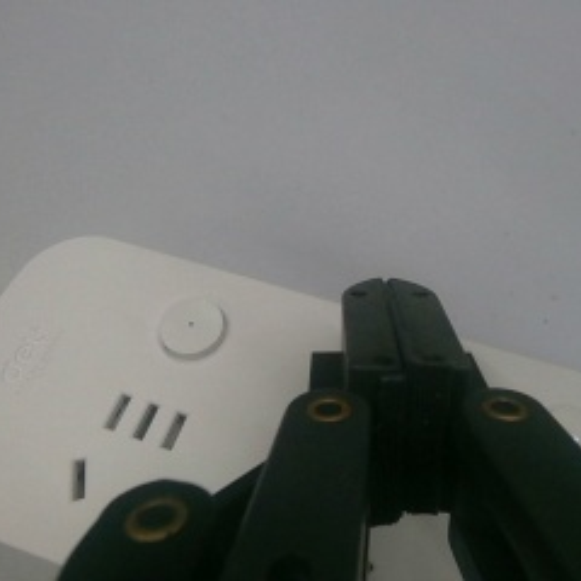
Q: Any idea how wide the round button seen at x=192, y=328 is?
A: About 1.4 cm across.
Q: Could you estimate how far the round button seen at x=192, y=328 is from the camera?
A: Close to 11.6 cm.
